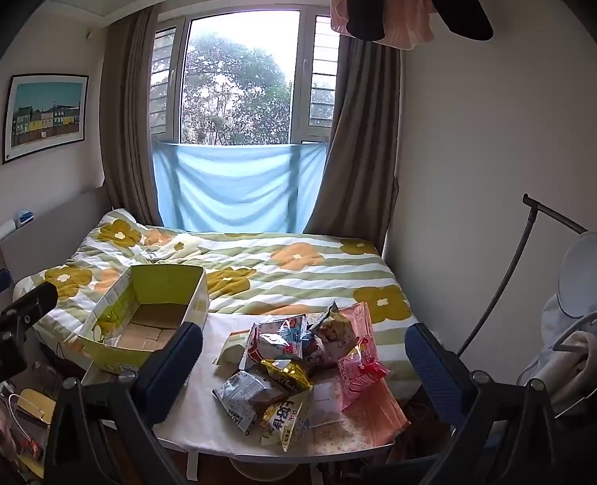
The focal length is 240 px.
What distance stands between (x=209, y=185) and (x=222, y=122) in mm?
504

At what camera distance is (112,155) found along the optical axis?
1.309 meters

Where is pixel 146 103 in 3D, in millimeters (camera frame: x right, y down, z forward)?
(-1127, -1055, 1294)

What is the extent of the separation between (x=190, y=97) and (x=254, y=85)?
0.514 metres

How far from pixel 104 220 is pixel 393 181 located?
78.12 inches

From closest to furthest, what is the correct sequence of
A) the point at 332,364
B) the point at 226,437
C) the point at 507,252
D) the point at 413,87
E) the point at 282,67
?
the point at 226,437 → the point at 332,364 → the point at 507,252 → the point at 413,87 → the point at 282,67

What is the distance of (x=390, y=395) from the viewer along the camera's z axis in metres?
0.322

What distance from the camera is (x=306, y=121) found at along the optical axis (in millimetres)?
1628

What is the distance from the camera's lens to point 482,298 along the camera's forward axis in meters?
0.663

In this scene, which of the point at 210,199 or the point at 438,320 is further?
the point at 210,199

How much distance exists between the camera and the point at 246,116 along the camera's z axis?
1.604m

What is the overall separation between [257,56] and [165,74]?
0.772 meters

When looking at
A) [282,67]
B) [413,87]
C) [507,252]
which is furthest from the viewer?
[282,67]

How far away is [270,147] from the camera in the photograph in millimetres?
1568

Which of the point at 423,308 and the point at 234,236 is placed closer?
the point at 423,308

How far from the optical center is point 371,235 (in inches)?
64.89

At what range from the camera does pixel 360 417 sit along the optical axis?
34.7cm

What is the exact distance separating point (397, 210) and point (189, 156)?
1.526 m

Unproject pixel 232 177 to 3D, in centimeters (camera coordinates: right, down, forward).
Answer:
(-46.7, -46.8, 161.8)

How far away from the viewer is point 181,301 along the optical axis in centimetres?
61.0

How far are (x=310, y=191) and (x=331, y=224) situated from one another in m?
0.283

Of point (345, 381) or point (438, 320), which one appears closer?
point (345, 381)

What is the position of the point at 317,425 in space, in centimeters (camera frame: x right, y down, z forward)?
(3.2, 31.1, 32.1)
